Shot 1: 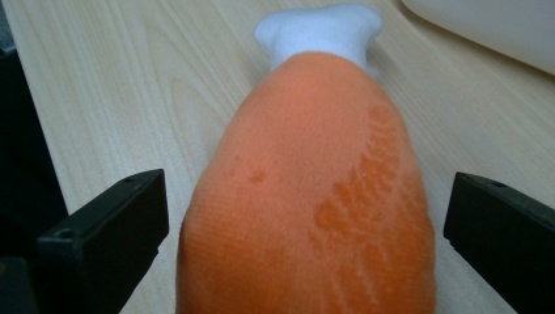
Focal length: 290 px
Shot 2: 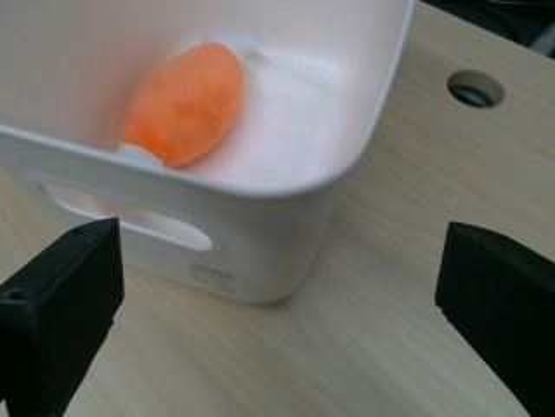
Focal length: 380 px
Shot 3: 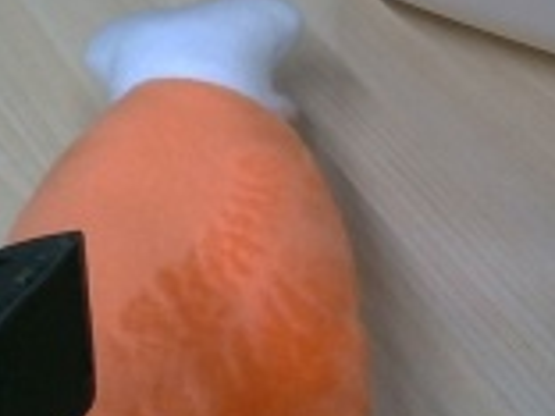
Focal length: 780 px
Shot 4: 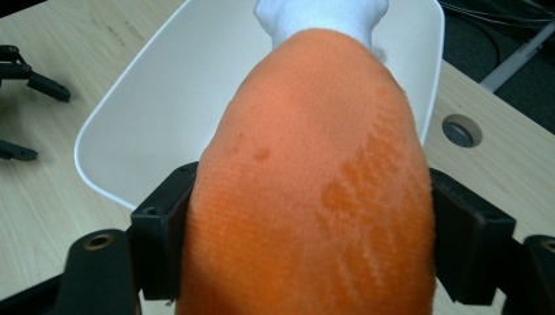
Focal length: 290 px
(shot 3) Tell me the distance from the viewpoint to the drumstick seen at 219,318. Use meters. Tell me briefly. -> Estimated at 0.124 metres.
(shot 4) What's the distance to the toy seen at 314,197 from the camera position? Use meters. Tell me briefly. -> I'd say 0.063 metres.
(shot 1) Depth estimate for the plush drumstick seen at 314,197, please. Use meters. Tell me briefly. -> The camera is 0.073 metres from the plush drumstick seen at 314,197.
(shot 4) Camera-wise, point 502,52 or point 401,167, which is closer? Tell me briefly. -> Should be point 401,167.
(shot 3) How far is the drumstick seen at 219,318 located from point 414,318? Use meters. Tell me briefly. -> Close to 0.059 metres.
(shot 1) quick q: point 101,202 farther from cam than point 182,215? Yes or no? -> no
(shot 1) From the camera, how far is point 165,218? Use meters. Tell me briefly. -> It's roughly 0.084 metres from the lens.
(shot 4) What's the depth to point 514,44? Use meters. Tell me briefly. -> 1.440 metres.
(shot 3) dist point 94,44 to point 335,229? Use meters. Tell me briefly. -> My estimate is 0.081 metres.
